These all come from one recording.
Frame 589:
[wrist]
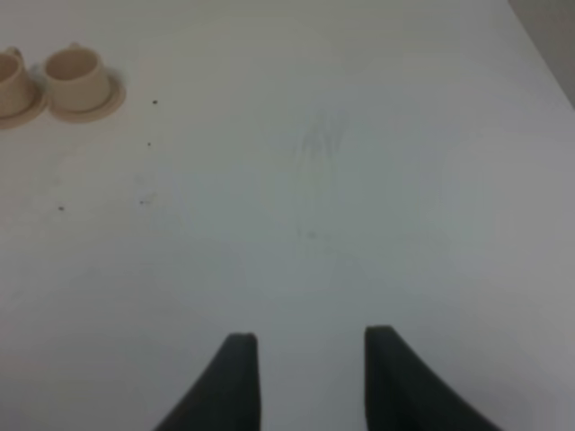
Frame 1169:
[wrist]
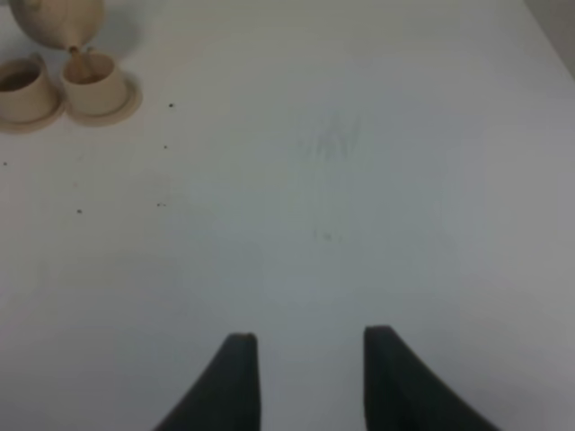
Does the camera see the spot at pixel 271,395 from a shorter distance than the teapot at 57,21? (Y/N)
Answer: Y
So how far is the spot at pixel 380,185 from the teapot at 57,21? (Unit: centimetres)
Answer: 31.6
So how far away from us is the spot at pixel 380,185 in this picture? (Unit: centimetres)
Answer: 45.7
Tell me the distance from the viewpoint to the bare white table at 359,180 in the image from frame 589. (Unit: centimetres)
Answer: 46.1
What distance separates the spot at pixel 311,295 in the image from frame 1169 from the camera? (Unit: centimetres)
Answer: 39.2
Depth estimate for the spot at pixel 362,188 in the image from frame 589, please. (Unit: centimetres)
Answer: 45.5
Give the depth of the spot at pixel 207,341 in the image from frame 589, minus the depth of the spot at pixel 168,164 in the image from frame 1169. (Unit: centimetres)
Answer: -11.5
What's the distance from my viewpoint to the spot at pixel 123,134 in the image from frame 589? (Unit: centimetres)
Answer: 50.4
